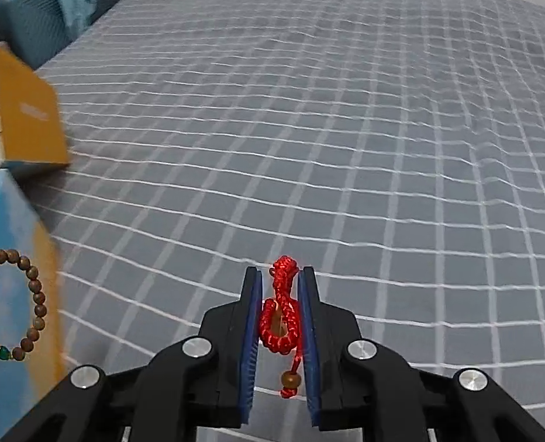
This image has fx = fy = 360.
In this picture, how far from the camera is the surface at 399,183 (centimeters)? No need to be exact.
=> Around 38 centimeters.
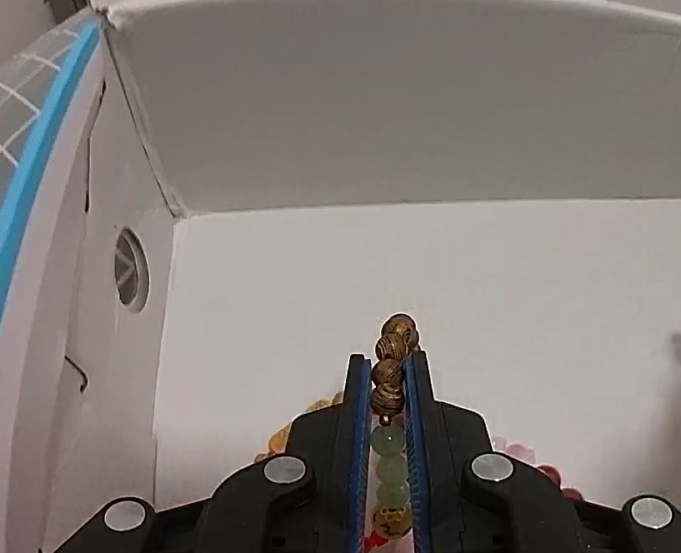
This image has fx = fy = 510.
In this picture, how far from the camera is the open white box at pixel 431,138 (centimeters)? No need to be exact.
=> Around 22 centimeters.
